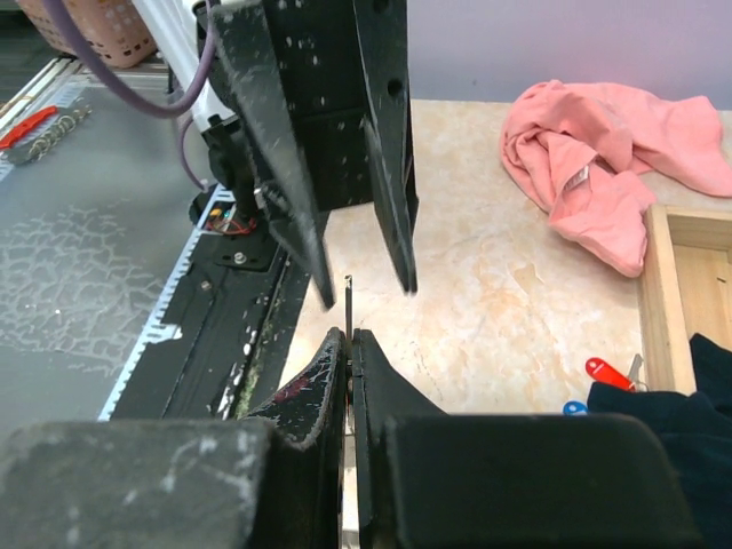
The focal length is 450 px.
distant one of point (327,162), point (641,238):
point (641,238)
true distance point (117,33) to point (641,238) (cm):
87
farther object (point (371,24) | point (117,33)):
point (117,33)
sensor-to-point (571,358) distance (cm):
44
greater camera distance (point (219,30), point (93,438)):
point (219,30)
